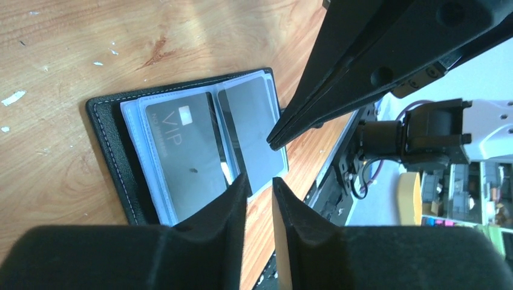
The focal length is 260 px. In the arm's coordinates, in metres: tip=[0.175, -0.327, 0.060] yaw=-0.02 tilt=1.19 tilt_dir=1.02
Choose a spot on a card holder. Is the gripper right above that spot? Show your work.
Card holder: at (102, 106)
Spot straight below the gripper: (209, 176)
Gap right in the picture ≈ -0.068 m
Gap up in the picture ≈ 0.036 m
Picture right, in the arm's axes = (cos(yaw), sin(yaw)) = (cos(-0.02), sin(-0.02)) = (1.000, -0.020)
Picture up, in the arm's axes = (-sin(yaw), cos(yaw)) = (0.020, 1.000)
Move = gap right * picture right + gap up * picture up = -0.068 * (1.000, -0.020) + 0.036 * (0.020, 1.000) = (-0.067, 0.037) m
Goal = tip + move = (0.175, -0.327) + (-0.067, 0.037) = (0.108, -0.290) m
Distance to move = sqrt((-0.067)^2 + 0.037^2) = 0.077 m
Lined up (within 0.02 m)? 0.077 >= 0.02, so no
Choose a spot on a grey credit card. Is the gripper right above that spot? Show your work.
Grey credit card: at (182, 121)
Spot straight below the gripper: (209, 176)
Gap right in the picture ≈ -0.025 m
Gap up in the picture ≈ 0.034 m
Picture right, in the arm's axes = (cos(yaw), sin(yaw)) = (cos(-0.02), sin(-0.02)) = (1.000, -0.020)
Picture up, in the arm's axes = (-sin(yaw), cos(yaw)) = (0.020, 1.000)
Move = gap right * picture right + gap up * picture up = -0.025 * (1.000, -0.020) + 0.034 * (0.020, 1.000) = (-0.024, 0.035) m
Goal = tip + move = (0.175, -0.327) + (-0.024, 0.035) = (0.151, -0.292) m
Distance to move = sqrt((-0.024)^2 + 0.035^2) = 0.042 m
Lined up (within 0.02 m)? 0.042 >= 0.02, so no
